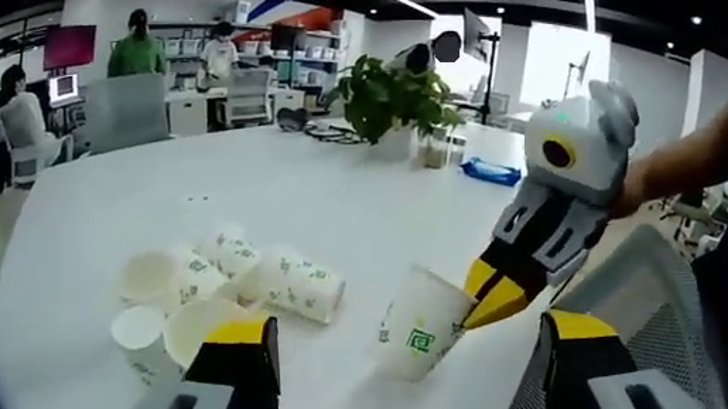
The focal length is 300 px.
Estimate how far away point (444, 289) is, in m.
0.193
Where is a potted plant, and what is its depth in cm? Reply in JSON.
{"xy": [389, 104], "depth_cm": 80.9}
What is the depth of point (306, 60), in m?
5.277
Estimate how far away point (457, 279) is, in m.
0.396
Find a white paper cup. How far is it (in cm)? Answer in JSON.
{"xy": [294, 283], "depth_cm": 26.7}
